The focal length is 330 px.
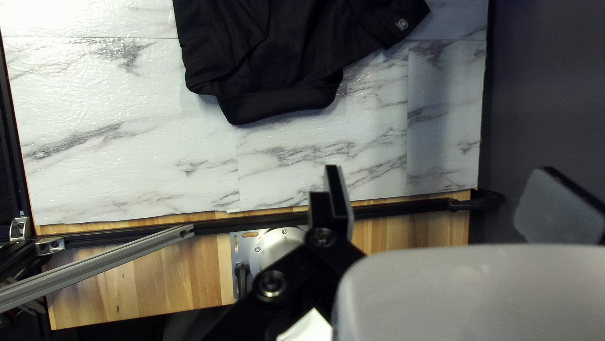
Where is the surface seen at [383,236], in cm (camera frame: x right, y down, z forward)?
(16.6, 12.3, 62.8)

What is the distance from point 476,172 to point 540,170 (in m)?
0.565

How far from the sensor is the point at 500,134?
62.9cm

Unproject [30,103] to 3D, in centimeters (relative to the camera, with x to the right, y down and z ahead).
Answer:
(-37.4, -9.6, 46.9)

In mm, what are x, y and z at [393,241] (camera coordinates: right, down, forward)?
(187, 133, 634)

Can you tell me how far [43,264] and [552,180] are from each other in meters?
0.630

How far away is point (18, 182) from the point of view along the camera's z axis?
1.589 feet

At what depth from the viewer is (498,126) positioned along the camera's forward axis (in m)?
0.631

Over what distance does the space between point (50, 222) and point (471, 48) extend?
754 mm

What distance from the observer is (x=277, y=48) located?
0.512 metres

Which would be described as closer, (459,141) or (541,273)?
(541,273)

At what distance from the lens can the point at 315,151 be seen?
569mm

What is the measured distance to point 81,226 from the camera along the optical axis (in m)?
0.511

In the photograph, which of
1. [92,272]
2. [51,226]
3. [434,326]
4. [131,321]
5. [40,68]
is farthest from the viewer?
[131,321]

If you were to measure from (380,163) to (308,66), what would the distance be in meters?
0.214

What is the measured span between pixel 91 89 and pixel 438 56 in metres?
0.566

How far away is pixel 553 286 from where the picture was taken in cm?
6.8

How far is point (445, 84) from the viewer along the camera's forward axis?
0.601 m

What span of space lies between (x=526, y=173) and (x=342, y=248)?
2.062 feet

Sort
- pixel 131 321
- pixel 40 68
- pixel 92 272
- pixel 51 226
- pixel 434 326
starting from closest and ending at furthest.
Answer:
pixel 434 326, pixel 92 272, pixel 40 68, pixel 51 226, pixel 131 321

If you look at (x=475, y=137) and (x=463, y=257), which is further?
(x=475, y=137)

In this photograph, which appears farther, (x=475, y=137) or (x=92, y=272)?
(x=475, y=137)

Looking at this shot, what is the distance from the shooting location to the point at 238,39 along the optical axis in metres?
0.504
